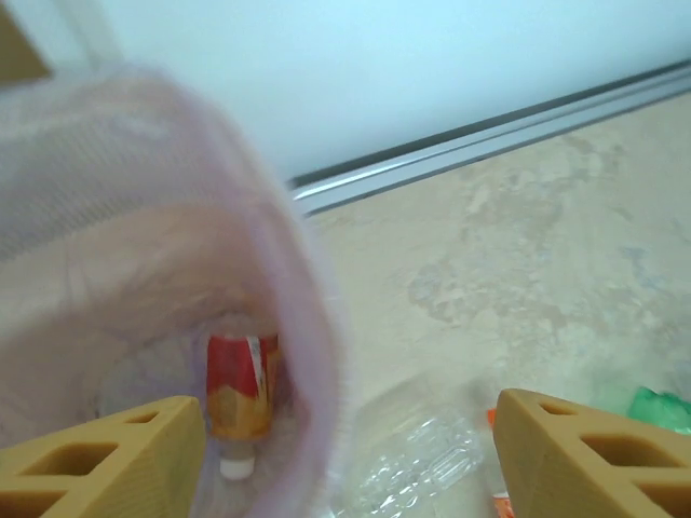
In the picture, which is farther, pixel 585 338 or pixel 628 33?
pixel 628 33

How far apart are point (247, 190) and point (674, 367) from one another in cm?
50.1

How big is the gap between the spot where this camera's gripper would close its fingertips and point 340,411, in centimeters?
5.4

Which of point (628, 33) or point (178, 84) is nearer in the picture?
point (178, 84)

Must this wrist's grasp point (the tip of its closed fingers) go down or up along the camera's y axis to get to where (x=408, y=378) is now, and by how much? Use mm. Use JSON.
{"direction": "down", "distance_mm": 95}

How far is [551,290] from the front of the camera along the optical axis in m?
0.491

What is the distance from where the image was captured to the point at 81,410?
40.2 cm

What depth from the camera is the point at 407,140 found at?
64.1 cm

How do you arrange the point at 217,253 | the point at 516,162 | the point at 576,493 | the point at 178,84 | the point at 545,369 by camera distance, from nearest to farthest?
the point at 576,493, the point at 178,84, the point at 217,253, the point at 545,369, the point at 516,162

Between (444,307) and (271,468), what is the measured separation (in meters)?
0.248

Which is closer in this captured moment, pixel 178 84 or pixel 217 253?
pixel 178 84

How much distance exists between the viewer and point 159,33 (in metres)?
0.380

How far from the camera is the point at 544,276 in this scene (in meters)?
0.499

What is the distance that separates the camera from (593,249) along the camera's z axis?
20.32 inches

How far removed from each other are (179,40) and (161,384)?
1.106ft

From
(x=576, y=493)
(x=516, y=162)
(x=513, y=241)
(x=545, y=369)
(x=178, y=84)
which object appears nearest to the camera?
(x=576, y=493)

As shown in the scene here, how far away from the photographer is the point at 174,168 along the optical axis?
10.05 inches

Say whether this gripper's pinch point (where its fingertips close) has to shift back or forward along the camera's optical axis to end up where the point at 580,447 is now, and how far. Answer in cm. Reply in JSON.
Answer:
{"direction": "back", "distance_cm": 2.9}

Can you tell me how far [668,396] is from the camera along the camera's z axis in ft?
1.266

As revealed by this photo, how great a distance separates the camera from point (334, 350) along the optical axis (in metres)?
0.154

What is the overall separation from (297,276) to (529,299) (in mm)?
388

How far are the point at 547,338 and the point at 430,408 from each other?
157 millimetres

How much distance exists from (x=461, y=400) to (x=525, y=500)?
15.01 inches

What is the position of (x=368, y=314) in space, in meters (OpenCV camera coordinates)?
(0.031, 0.066, 0.476)

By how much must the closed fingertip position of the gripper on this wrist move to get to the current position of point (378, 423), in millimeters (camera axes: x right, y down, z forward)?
(37, 135, 331)

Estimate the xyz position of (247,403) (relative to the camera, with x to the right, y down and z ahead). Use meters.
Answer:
(-0.085, 0.134, 0.382)

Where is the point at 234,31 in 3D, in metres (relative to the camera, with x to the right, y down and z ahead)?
(-0.102, -0.216, 0.402)
